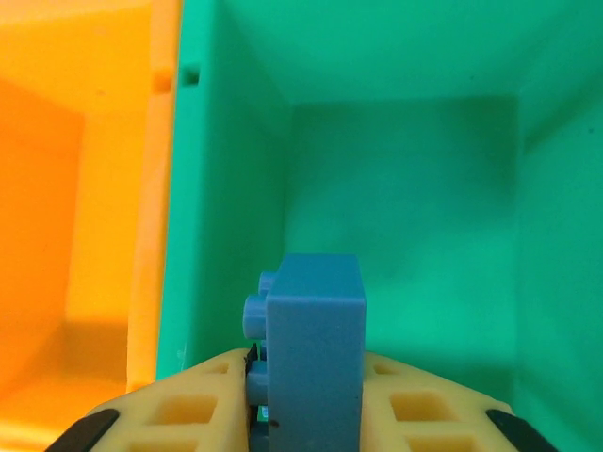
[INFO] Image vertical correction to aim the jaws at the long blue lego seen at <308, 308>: up
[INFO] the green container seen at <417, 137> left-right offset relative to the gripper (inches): 2 right
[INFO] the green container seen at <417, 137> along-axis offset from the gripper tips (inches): 4
